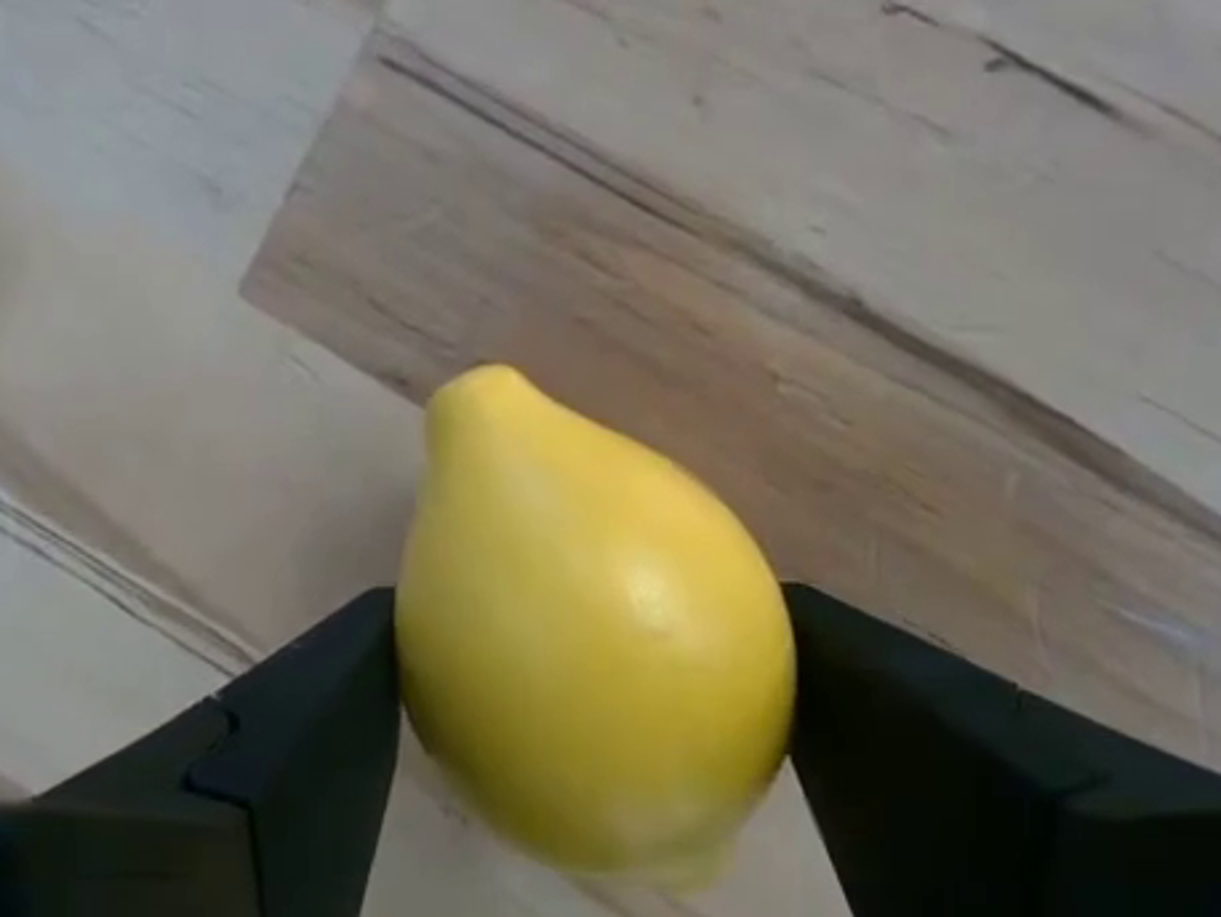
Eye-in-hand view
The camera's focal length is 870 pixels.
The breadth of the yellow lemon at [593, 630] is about 5 centimeters.
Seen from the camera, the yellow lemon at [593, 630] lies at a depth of 9 centimeters.
